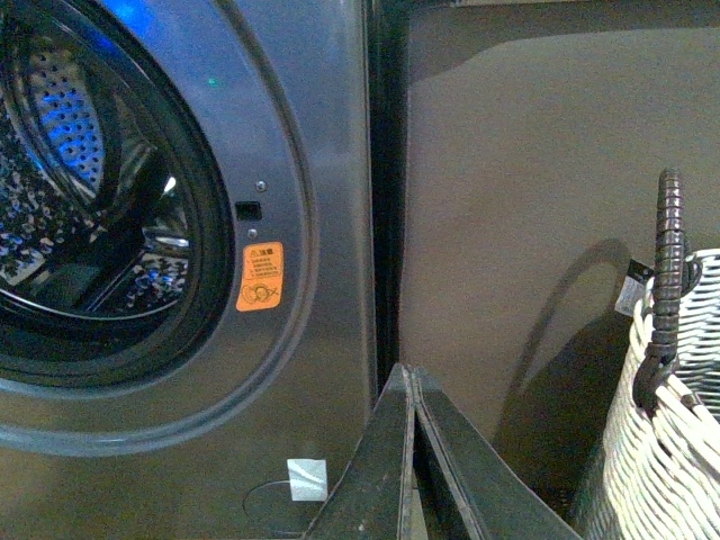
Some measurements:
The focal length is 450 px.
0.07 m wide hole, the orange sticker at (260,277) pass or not Yes
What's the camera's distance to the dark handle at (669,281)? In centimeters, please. 22.2
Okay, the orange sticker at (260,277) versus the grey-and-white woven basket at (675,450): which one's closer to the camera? grey-and-white woven basket
